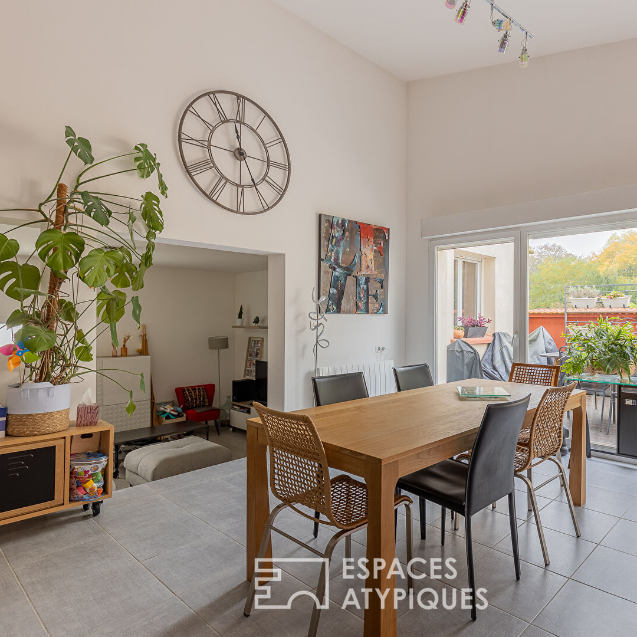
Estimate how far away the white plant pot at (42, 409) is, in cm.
252.9
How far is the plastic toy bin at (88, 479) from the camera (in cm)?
272.7
